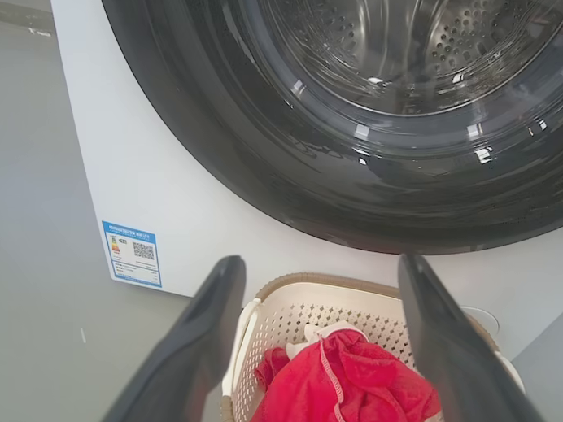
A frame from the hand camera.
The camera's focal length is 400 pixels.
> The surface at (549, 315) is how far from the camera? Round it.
48 centimeters
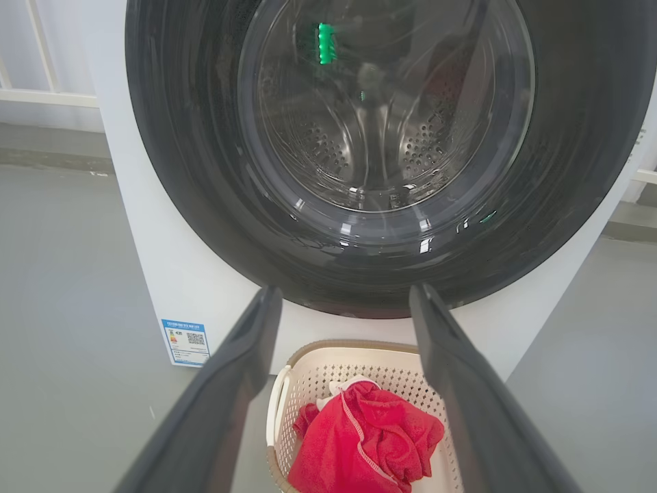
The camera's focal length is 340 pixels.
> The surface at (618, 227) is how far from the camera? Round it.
126 centimeters
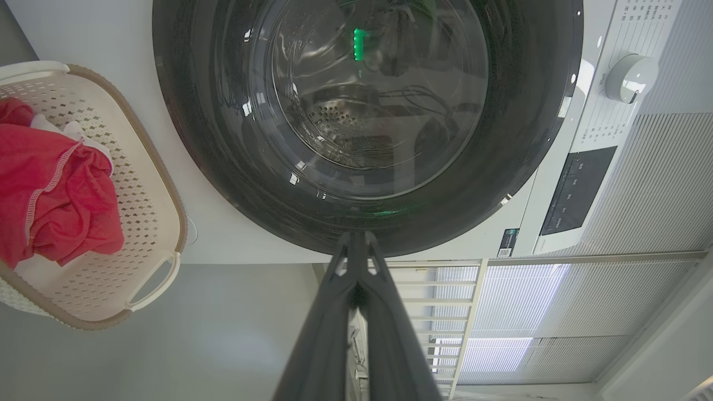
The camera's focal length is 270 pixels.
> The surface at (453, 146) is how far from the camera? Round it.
38 centimeters
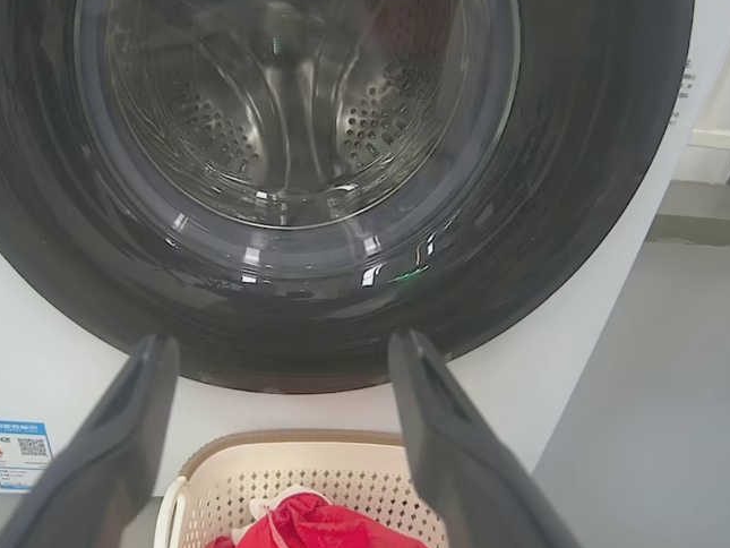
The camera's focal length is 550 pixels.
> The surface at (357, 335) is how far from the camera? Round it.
46 centimeters
